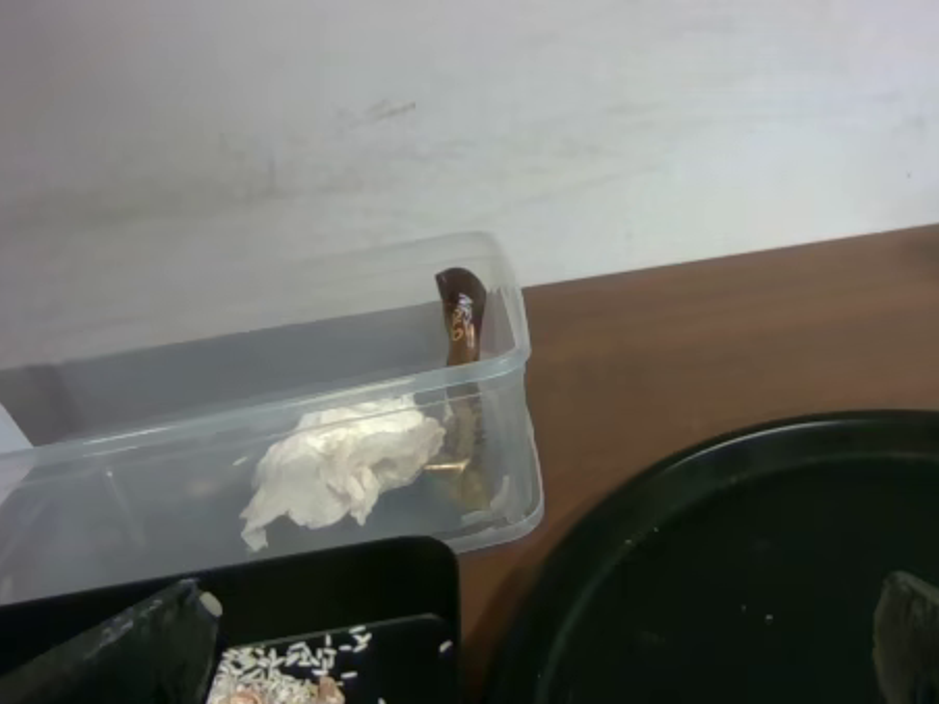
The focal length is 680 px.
Teleop check — nudging the hand 20cm forward, would it still be short of the black tray @ [688, 640]?
no
Relative to my fingertips, how far to the side is the black tray @ [688, 640] (centimetres)? Tell me briefly.
The left/right displacement of the black tray @ [688, 640] relative to the tool tip is 5.8cm right.
